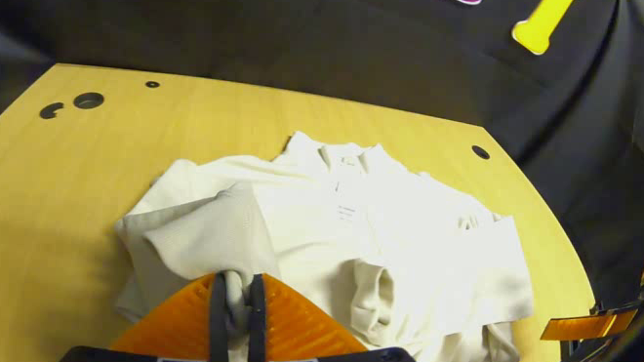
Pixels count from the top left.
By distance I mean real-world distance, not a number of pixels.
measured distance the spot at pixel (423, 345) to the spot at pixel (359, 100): 559 millimetres
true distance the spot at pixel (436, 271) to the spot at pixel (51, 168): 520 millimetres
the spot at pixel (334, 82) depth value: 613 millimetres
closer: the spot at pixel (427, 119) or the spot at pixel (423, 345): the spot at pixel (423, 345)
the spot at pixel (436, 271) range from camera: 364 millimetres
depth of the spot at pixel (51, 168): 295 millimetres
